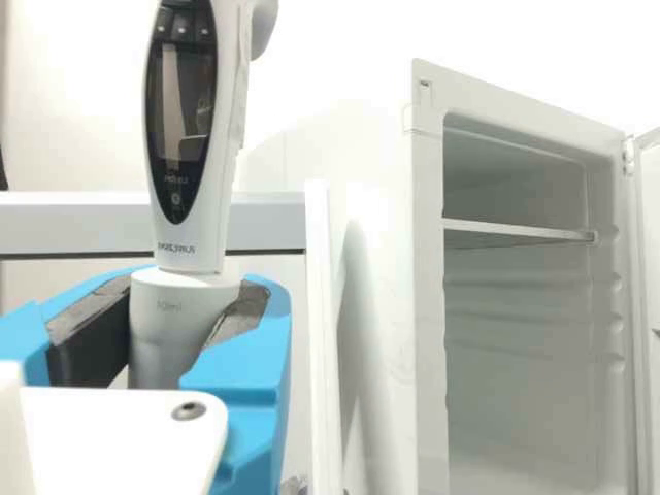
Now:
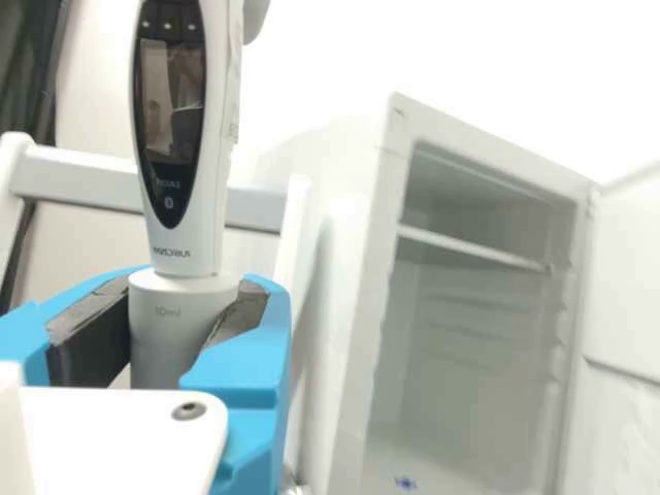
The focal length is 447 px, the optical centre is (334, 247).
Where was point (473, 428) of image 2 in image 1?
[531, 422]
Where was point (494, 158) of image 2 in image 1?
[528, 123]
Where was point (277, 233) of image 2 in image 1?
[304, 249]
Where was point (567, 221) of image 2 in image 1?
[604, 182]
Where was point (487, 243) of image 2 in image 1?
[512, 220]
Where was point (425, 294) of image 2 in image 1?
[448, 284]
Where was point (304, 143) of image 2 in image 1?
[303, 140]
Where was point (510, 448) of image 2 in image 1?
[580, 438]
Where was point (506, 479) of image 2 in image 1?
[581, 472]
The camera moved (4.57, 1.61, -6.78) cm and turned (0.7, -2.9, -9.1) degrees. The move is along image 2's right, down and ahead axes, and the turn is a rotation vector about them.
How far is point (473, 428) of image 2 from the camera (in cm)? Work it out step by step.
Same point in image 1: (531, 422)
Lens distortion: small
Without the rotation = (531, 422) rotated by (-0.7, 2.9, 9.1) degrees = (528, 464)
Shift in x = 528 - 473 = 55 px
Pixels from centre = 528 - 334 = 194 px
Depth = (focal length · move right - pixels from centre · move ahead) / shift = (447 · 4.57 - 194 · (-6.78)) / 55 = (2042.79 - (-1315.32)) / 55 = 3358.11 / 55 = 61.1 cm
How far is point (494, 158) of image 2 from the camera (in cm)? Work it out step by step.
Same point in image 1: (528, 123)
Lens distortion: small
Without the rotation = (528, 123) rotated by (-0.7, 2.9, 9.1) degrees = (572, 161)
Shift in x = 572 - 494 = 78 px
Pixels from centre = 572 - 334 = 238 px
Depth = (focal length · move right - pixels from centre · move ahead) / shift = (447 · 4.57 - 238 · (-6.78)) / 78 = (2042.79 - (-1613.64)) / 78 = 3656.43 / 78 = 46.9 cm
